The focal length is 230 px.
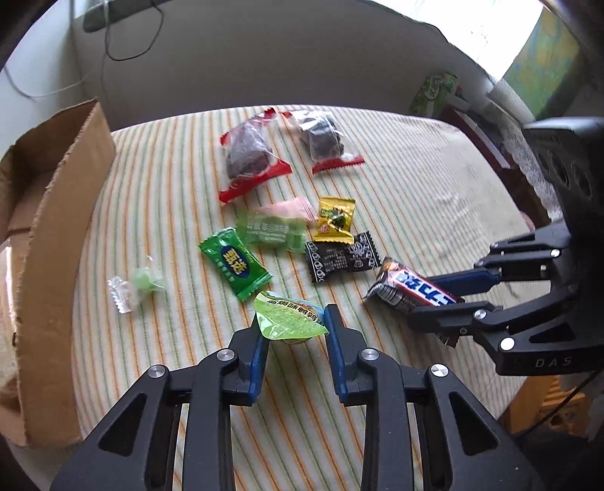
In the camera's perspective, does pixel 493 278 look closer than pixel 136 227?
Yes

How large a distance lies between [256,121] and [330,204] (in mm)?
87

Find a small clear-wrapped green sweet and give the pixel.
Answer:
(142, 283)

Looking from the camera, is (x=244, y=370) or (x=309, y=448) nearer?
(x=244, y=370)

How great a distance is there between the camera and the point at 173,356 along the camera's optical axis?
110 mm

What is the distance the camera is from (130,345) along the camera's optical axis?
0.344ft

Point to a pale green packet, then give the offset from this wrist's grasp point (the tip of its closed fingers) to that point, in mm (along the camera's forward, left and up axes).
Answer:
(272, 230), offset (20, 16, 48)

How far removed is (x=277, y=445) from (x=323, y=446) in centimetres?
2.7

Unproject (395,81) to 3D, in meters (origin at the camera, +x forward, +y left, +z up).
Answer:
(0.592, -0.341, 0.592)

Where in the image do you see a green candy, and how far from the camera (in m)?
(235,263), 0.137 m

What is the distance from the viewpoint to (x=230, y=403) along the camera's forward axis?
6.5 centimetres

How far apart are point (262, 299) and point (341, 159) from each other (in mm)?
146

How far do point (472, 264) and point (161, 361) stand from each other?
0.272 meters

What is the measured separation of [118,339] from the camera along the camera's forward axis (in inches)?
4.10

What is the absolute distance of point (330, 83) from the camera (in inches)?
22.35

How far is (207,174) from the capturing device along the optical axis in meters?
0.168

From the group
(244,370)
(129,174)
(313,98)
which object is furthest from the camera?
(313,98)

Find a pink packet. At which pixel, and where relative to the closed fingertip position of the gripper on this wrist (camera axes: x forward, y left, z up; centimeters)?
[291, 208], offset (3.4, 0.4, 6.6)

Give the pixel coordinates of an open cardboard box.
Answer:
(57, 242)

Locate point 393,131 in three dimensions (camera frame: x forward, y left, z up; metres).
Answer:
(0.256, -0.126, 0.157)

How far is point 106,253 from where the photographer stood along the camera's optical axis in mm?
124

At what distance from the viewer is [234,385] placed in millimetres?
67

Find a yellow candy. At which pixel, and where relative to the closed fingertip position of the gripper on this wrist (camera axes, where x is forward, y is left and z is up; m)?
(334, 219), offset (0.030, -0.026, 0.057)
